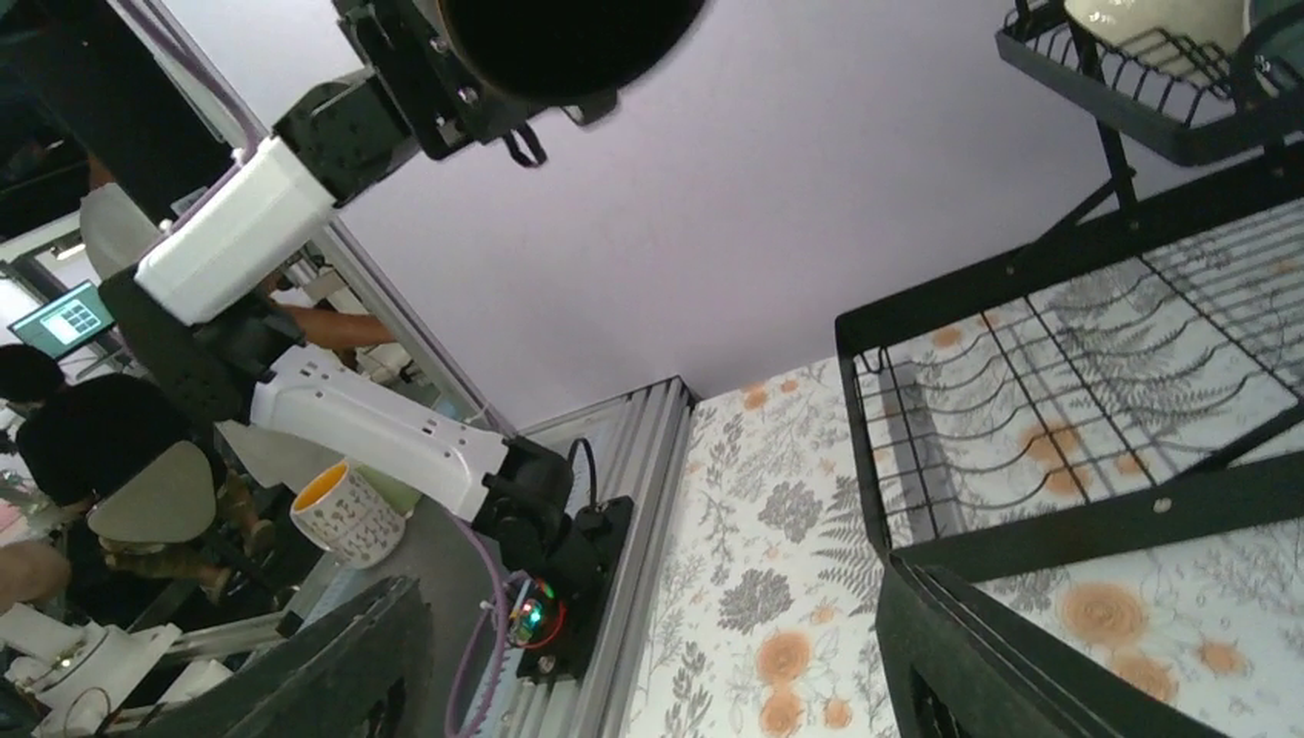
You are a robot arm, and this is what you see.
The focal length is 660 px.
Would the rack seen at (1075, 377) be on the right or left hand side of a person facing the camera head-on? Return JSON.
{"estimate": "left"}

Should someone behind the camera, looking the same way, grab the rack seen at (1075, 377) with their right or left hand if they want to reach across their body? Return JSON.
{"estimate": "left"}

